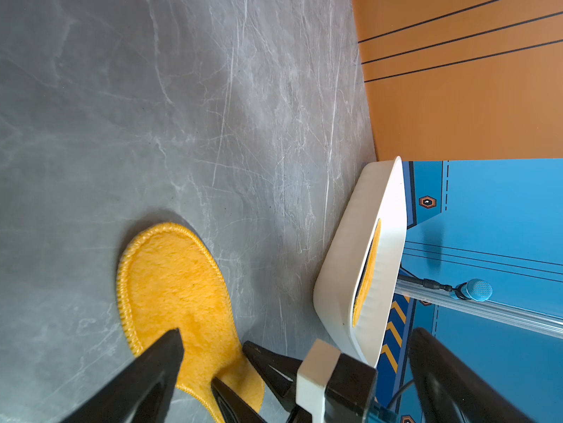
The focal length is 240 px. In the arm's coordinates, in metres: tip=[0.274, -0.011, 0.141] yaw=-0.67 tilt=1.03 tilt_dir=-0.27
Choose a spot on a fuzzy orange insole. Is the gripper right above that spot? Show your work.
Fuzzy orange insole: at (172, 291)
Going straight down, the gripper lands at: (146, 273)
Gap right in the picture ≈ 0.016 m
Gap up in the picture ≈ -0.018 m
Picture right, in the arm's axes = (cos(yaw), sin(yaw)) = (cos(-0.67), sin(-0.67)) = (0.784, -0.621)
Picture up, in the arm's axes = (-sin(yaw), cos(yaw)) = (0.621, 0.784)
Move = gap right × picture right + gap up × picture up = 0.016 × (0.784, -0.621) + (-0.018) × (0.621, 0.784) = (0.001, -0.024) m
Target = tip + move = (0.274, -0.011) + (0.001, -0.024) = (0.275, -0.035) m
Length of the move = √(0.001² + (-0.024)²) = 0.024 m
Lined up (within 0.02 m)? 0.024 ≥ 0.02, so no
